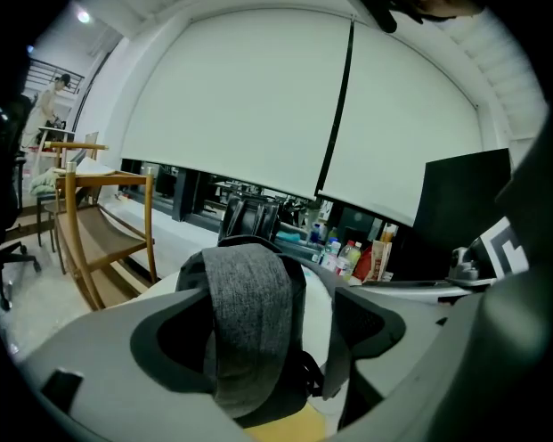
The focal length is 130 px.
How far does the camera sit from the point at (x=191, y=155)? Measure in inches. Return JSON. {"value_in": 27}
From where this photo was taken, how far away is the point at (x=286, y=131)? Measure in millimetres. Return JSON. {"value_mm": 598}
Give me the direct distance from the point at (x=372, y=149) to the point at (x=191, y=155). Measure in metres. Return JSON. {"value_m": 1.00}
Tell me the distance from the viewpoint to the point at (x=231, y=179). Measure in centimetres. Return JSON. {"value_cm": 67}
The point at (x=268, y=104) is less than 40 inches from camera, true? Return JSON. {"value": true}
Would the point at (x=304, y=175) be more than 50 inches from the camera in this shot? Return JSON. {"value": false}
